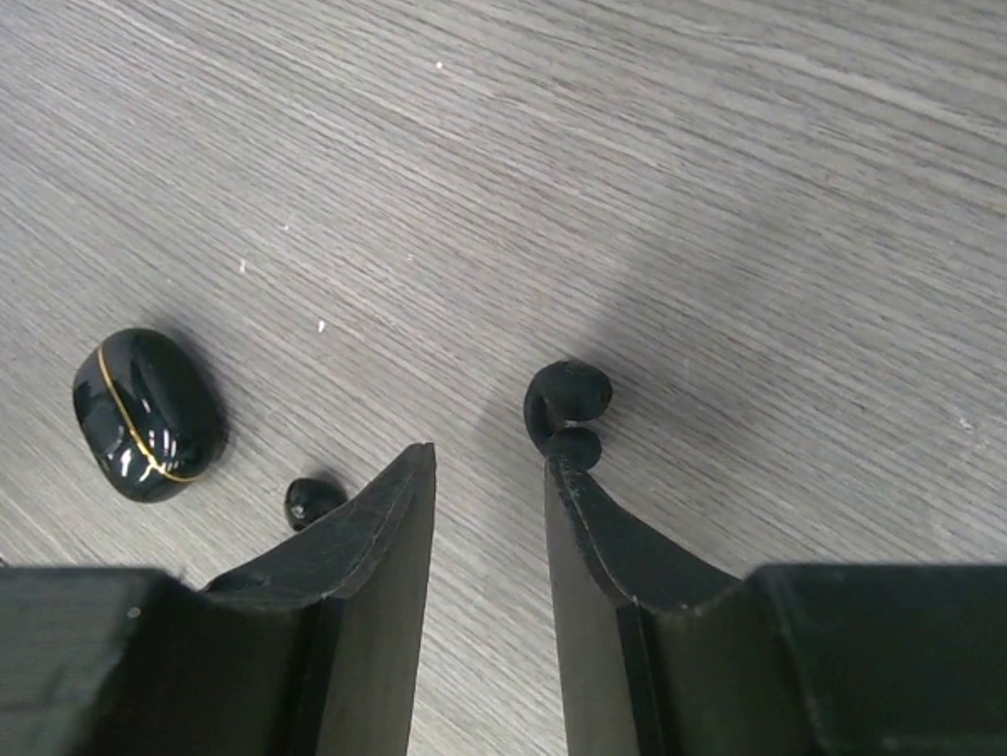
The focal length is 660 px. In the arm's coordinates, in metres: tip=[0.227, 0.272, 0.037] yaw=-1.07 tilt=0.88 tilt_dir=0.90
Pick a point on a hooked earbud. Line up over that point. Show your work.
Hooked earbud: pixel (567, 403)
Spot straight below the gripper: (525, 456)
Gap right in the picture ≈ 0.014 m
Gap up in the picture ≈ 0.016 m
Picture right, in the arm's axes = (cos(yaw), sin(yaw)) = (cos(-1.07), sin(-1.07)) = (0.480, -0.877)
Picture up, in the arm's axes = (-sin(yaw), cos(yaw)) = (0.877, 0.480)
Move = gap right × picture right + gap up × picture up = 0.014 × (0.480, -0.877) + 0.016 × (0.877, 0.480) = (0.021, -0.005) m
Goal = tip + move = (0.227, 0.272) + (0.021, -0.005) = (0.248, 0.267) m
Length of the move = √(0.021² + (-0.005)²) = 0.022 m
Lined up before the move (within 0.02 m)? 0.022 ≥ 0.02, so no
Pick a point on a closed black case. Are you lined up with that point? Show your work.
Closed black case: pixel (148, 413)
Spot straight below the gripper: (525, 456)
Gap right in the picture ≈ -0.113 m
Gap up in the picture ≈ 0.007 m
Picture right, in the arm's axes = (cos(yaw), sin(yaw)) = (cos(-1.07), sin(-1.07)) = (0.480, -0.877)
Picture up, in the arm's axes = (-sin(yaw), cos(yaw)) = (0.877, 0.480)
Move = gap right × picture right + gap up × picture up = -0.113 × (0.480, -0.877) + 0.007 × (0.877, 0.480) = (-0.048, 0.102) m
Goal = tip + move = (0.227, 0.272) + (-0.048, 0.102) = (0.179, 0.374) m
Length of the move = √((-0.048)² + 0.102²) = 0.113 m
Lined up (within 0.02 m)? 0.113 ≥ 0.02, so no
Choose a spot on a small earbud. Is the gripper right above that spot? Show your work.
Small earbud: pixel (312, 498)
Spot straight below the gripper: (525, 456)
Gap right in the picture ≈ -0.062 m
Gap up in the picture ≈ -0.016 m
Picture right, in the arm's axes = (cos(yaw), sin(yaw)) = (cos(-1.07), sin(-1.07)) = (0.480, -0.877)
Picture up, in the arm's axes = (-sin(yaw), cos(yaw)) = (0.877, 0.480)
Move = gap right × picture right + gap up × picture up = -0.062 × (0.480, -0.877) + (-0.016) × (0.877, 0.480) = (-0.044, 0.047) m
Goal = tip + move = (0.227, 0.272) + (-0.044, 0.047) = (0.183, 0.319) m
Length of the move = √((-0.044)² + 0.047²) = 0.064 m
Lined up (within 0.02 m)? 0.064 ≥ 0.02, so no
